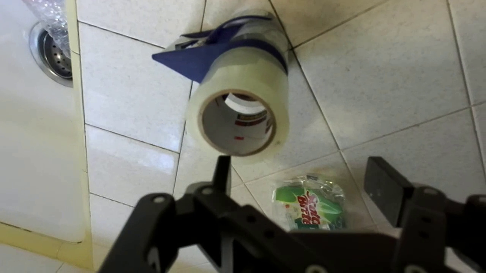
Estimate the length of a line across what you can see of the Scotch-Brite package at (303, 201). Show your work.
Physical span ≈ 7.1 cm
Endpoints: (272, 201), (343, 201)
Span in pixels = 343 - 272 = 71 px
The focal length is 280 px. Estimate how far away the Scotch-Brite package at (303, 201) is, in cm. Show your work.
Depth = focal length × physical span / span in pixels = 280 × 7.1 / 71 = 28.0 cm
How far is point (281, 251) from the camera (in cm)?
7.7
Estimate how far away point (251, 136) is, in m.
0.171
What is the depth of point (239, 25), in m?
0.190
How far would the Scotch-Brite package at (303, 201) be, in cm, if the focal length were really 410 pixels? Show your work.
Depth = focal length × physical span / span in pixels = 410 × 7.1 / 71 = 41.0 cm
